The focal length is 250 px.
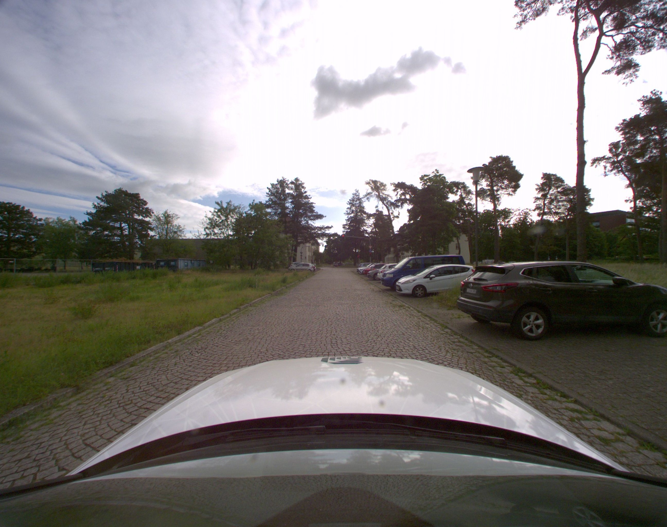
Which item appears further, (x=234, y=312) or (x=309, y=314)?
(x=234, y=312)

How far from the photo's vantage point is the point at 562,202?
2301 inches

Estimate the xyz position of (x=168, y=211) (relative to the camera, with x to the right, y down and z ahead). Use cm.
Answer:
(-4266, -1245, 6294)

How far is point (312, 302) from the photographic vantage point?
9.73m

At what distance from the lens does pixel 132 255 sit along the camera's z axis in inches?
2188

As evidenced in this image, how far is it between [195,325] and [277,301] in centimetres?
457

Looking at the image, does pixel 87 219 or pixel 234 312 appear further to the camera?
pixel 87 219

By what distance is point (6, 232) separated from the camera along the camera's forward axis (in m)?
57.7

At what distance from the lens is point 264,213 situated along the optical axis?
3583 cm

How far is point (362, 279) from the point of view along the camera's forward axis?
24143 mm

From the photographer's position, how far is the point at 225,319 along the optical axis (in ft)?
23.7

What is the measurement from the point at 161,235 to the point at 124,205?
32.4 ft

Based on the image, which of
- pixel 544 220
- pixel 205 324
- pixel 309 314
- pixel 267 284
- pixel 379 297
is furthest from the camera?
pixel 544 220

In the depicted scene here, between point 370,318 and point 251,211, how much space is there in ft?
109

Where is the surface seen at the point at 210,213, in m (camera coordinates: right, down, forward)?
(-17.05, -6.43, 33.45)

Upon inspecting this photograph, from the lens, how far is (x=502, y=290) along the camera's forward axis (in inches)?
200

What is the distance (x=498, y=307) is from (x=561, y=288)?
130 centimetres

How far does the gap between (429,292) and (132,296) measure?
13213 mm

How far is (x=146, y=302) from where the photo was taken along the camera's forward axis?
9.45 m

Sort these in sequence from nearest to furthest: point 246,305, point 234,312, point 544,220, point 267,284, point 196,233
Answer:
point 234,312 < point 246,305 < point 267,284 < point 196,233 < point 544,220

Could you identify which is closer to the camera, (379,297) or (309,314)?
(309,314)

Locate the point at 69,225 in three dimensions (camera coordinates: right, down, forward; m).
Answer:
(-62.57, -8.34, 58.03)

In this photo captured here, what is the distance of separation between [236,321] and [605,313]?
8.51 meters
